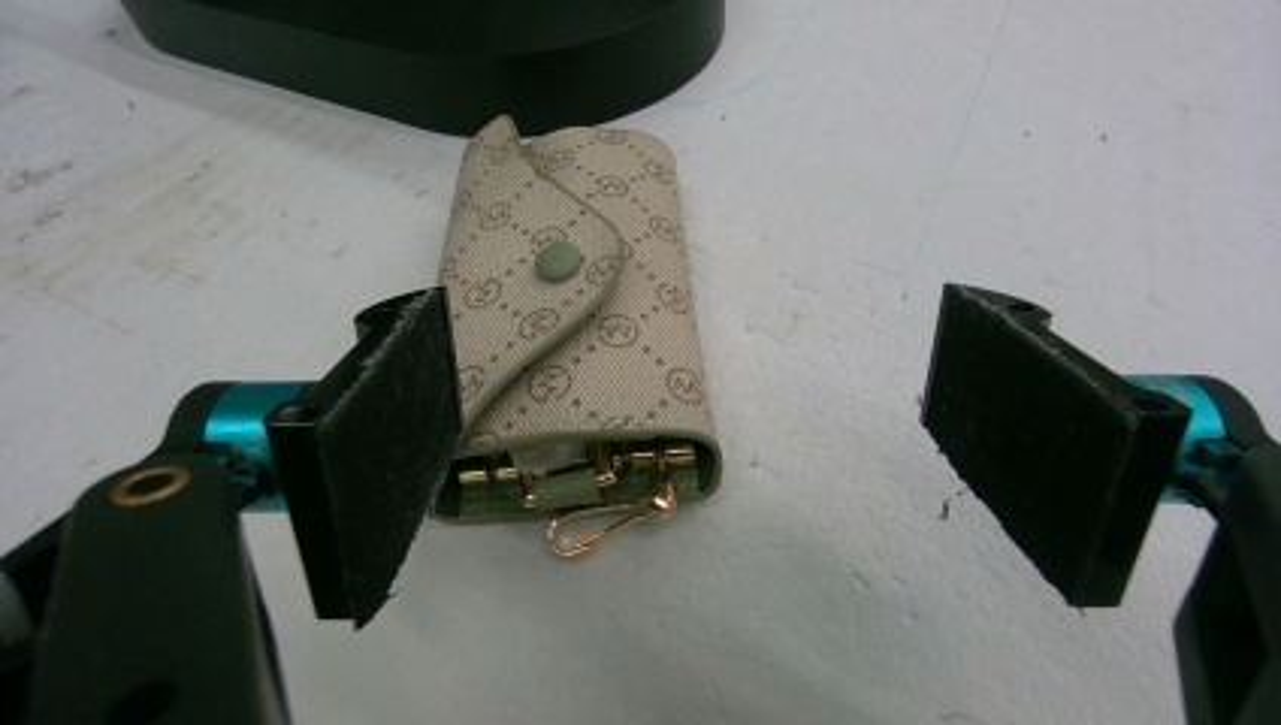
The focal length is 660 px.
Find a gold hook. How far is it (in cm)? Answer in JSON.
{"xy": [657, 505], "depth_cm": 13.3}
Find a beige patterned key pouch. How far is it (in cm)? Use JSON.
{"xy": [590, 439], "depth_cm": 12.3}
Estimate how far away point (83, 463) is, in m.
0.15
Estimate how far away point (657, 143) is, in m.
0.19
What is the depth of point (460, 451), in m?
0.12
